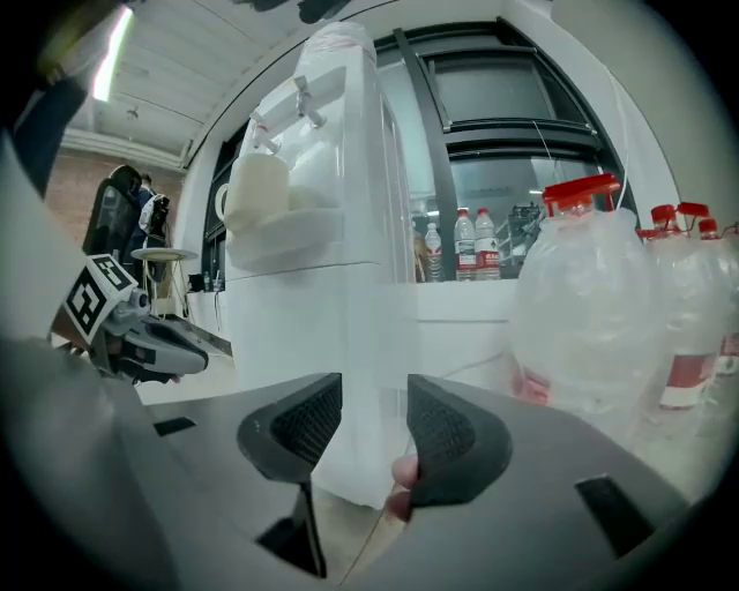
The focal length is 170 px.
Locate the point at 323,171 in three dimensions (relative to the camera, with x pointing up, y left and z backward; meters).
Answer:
(0.152, 0.061, -0.197)

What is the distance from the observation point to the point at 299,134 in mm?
233

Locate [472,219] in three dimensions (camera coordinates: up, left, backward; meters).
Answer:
(0.214, -0.315, -0.475)

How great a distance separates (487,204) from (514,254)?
262mm

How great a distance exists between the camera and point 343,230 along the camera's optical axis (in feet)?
0.547

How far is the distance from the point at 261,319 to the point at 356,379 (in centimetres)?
15.6

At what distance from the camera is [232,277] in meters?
0.253

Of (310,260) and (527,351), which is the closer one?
(310,260)

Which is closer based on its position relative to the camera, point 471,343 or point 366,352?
point 366,352

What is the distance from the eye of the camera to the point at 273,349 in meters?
0.212

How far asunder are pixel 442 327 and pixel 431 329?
2.9 cm

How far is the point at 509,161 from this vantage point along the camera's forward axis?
2.029 ft

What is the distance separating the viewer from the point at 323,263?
173mm

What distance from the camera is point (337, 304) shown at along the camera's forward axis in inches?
6.70

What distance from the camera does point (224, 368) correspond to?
0.683 m

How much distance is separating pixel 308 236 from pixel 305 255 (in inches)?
0.88

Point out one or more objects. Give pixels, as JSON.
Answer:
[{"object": "window ledge", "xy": [485, 292]}]

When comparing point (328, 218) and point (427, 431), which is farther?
point (328, 218)
